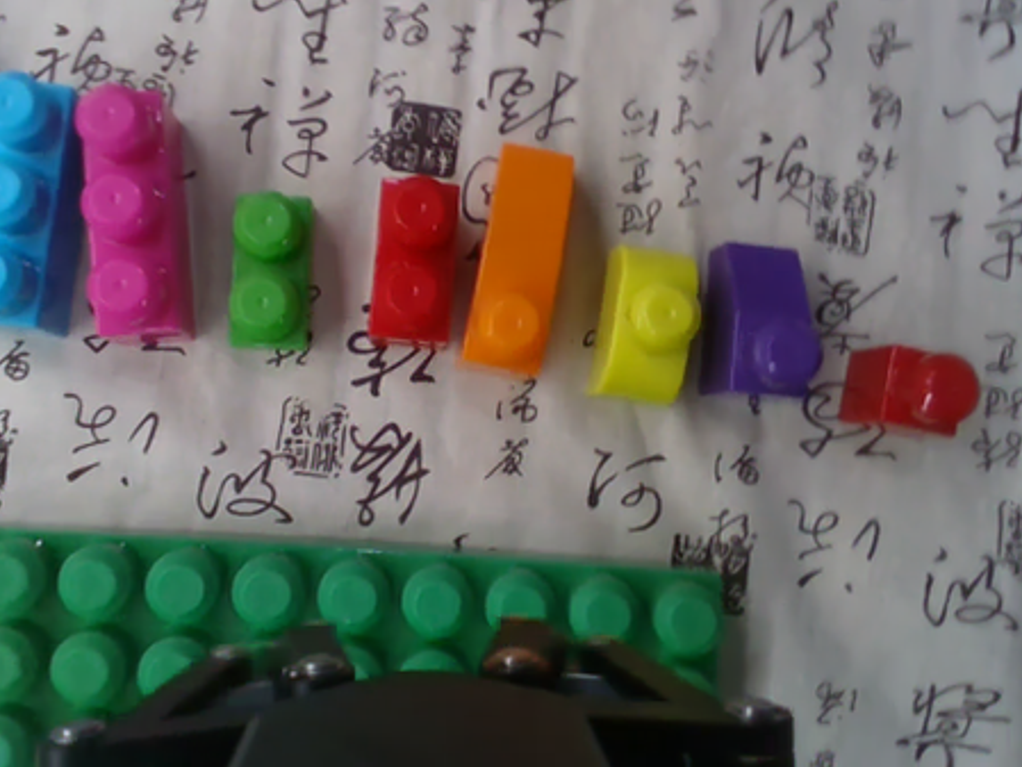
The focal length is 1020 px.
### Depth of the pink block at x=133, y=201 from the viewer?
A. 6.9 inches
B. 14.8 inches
B.

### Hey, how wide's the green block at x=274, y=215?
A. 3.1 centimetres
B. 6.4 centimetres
A.

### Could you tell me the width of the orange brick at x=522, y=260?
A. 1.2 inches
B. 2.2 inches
A.

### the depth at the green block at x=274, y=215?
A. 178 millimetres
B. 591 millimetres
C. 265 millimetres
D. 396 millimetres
D.

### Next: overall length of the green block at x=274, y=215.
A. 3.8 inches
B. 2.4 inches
B.

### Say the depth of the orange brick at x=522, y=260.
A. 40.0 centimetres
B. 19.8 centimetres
A.

